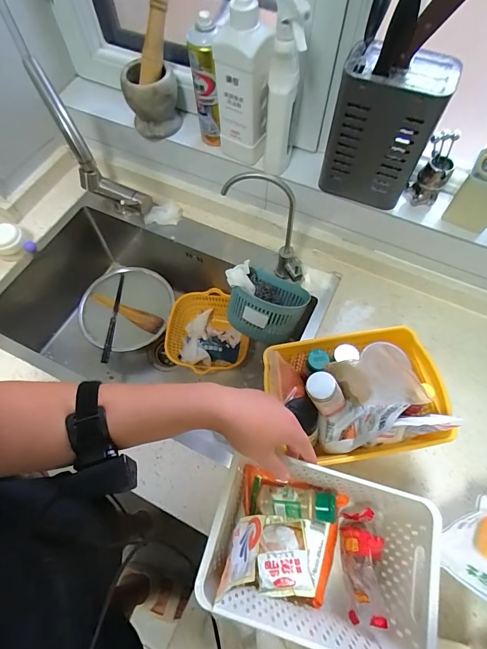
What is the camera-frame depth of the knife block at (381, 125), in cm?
57.0
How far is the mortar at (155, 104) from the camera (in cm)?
71.1
